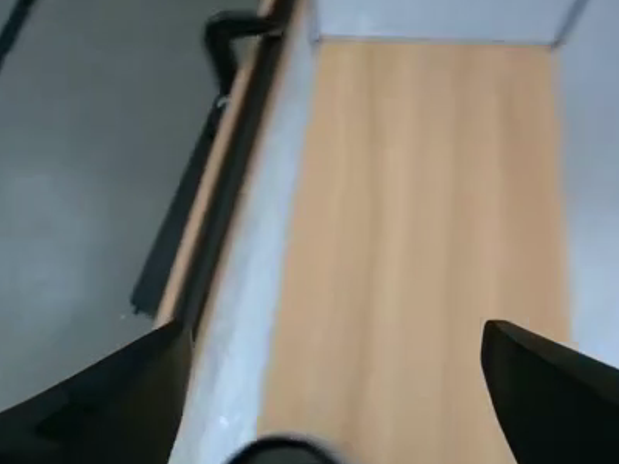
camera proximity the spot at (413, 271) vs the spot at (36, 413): the spot at (36, 413)
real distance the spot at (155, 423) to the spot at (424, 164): 33.5 centimeters
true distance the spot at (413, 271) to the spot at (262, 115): 21.3 centimeters
